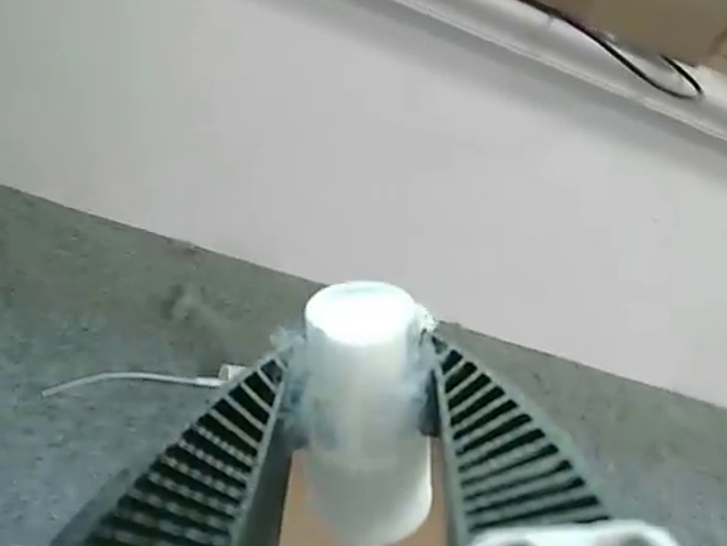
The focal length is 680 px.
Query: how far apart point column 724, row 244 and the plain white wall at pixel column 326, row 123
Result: Approximately 326 mm.
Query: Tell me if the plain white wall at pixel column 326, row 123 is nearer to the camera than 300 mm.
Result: No.
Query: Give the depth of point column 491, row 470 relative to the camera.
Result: Approximately 95 mm.
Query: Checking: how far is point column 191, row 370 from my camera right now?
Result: Approximately 440 mm.
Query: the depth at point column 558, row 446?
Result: Approximately 97 mm.
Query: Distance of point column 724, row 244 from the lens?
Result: Approximately 542 mm.
